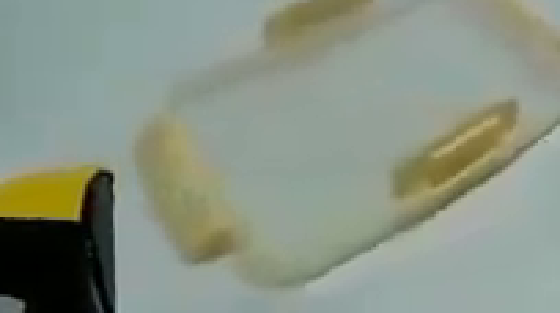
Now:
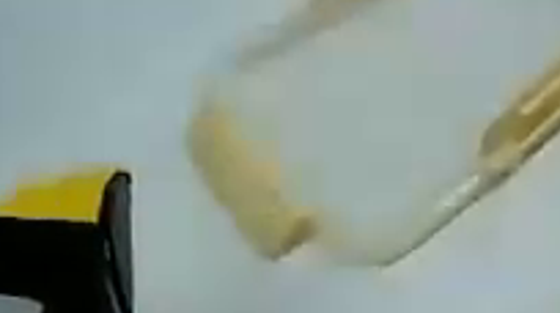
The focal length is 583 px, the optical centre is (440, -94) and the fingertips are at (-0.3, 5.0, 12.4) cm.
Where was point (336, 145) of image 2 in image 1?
[266, 173]
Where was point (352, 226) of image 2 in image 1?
[269, 246]
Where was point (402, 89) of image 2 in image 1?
[335, 129]
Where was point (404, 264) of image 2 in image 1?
[313, 287]
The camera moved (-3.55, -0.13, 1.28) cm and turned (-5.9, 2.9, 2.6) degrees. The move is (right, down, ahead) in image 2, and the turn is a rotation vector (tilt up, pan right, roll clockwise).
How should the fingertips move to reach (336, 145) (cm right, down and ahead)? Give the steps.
Match in image 1: (266, 173)
Lens distortion: too large to triangulate
Depth ≈ 19.8 cm
Right of the camera ≈ -3.8 cm
Down from the camera ≈ 8.8 cm
Offset = (right, down, depth) - fingertips = (-3.8, 8.8, 19.8) - (-0.3, 5.0, 12.4) = (-3.5, 3.8, 7.4) cm
Between the fingers? no
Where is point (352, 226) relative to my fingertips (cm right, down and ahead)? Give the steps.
Match in image 1: (269, 246)
Lens distortion: too large to triangulate
Depth ≈ 17.1 cm
Right of the camera ≈ -2.9 cm
Down from the camera ≈ 10.6 cm
Offset = (right, down, depth) - fingertips = (-2.9, 10.6, 17.1) - (-0.3, 5.0, 12.4) = (-2.6, 5.6, 4.7) cm
Between the fingers? no
